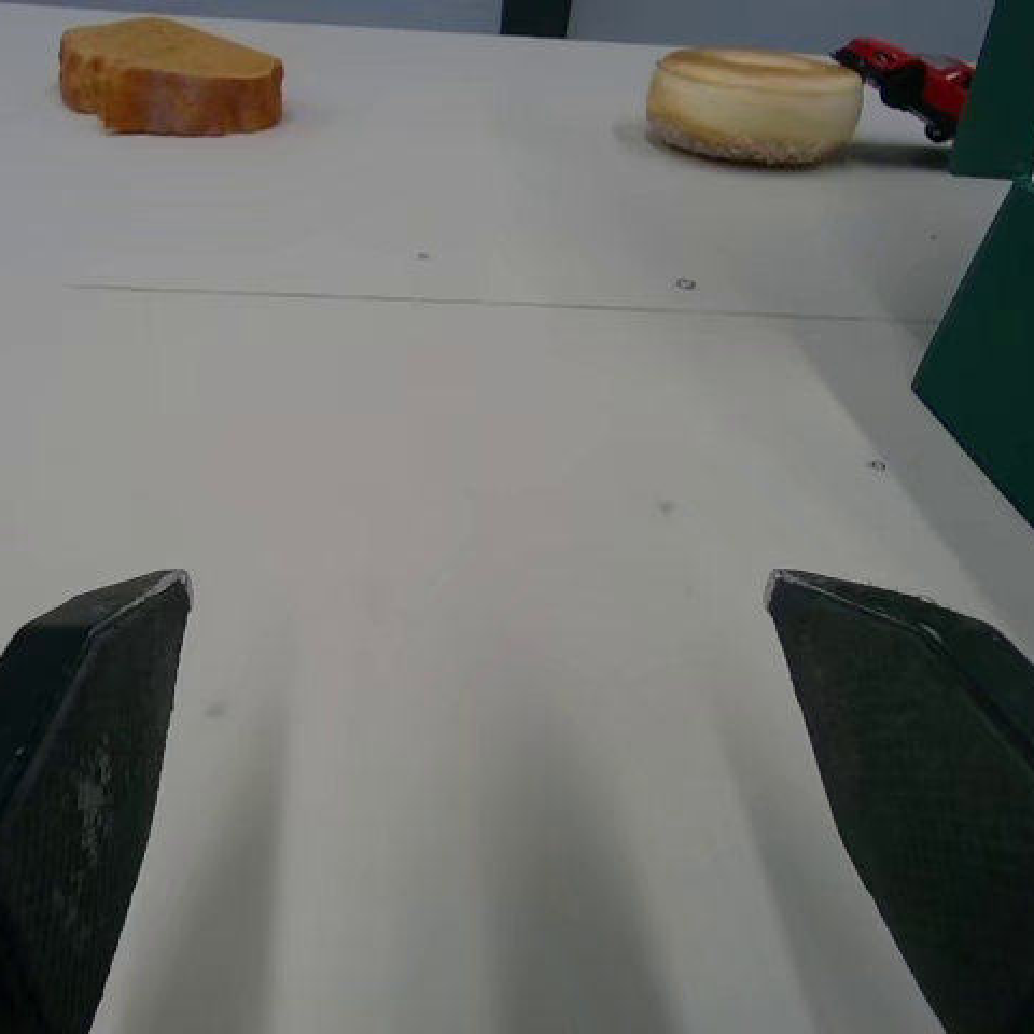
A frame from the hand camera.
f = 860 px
Based on the photo, the length of the round bun located at (x=735, y=106) is estimated at 8.9 centimeters.
